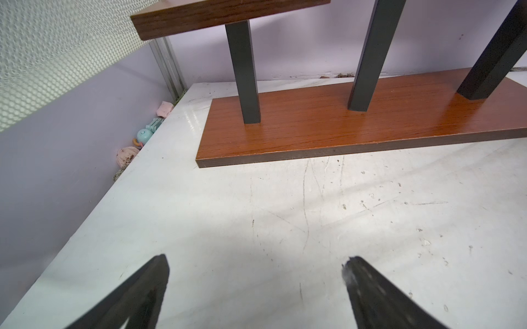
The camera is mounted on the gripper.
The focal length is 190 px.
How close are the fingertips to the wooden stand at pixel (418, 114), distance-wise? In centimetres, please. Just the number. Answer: 29
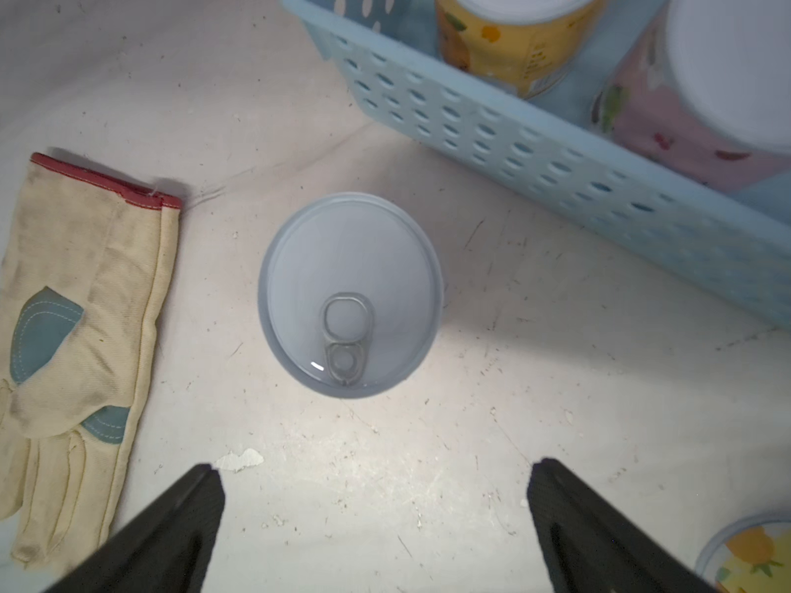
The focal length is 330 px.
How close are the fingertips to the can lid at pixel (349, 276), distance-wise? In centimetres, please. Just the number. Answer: 7
